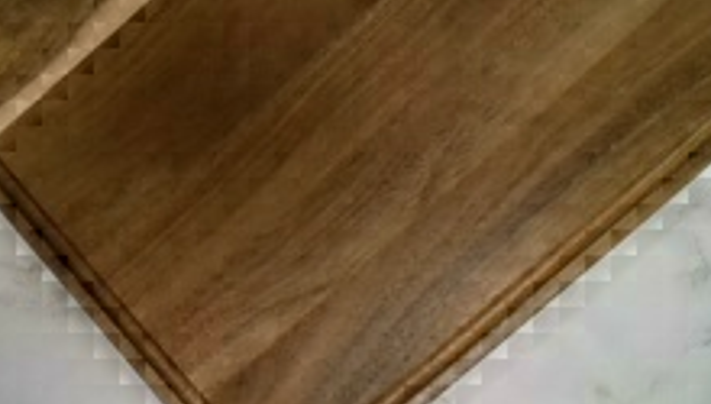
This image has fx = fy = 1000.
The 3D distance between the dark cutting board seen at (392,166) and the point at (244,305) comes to 0.092 m.
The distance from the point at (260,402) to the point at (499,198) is 0.140 m.
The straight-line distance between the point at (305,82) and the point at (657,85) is 0.155 m.
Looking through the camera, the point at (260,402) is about 0.445 m away.
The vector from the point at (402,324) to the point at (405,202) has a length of 0.055 m.
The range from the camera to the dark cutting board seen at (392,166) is 0.453 m.
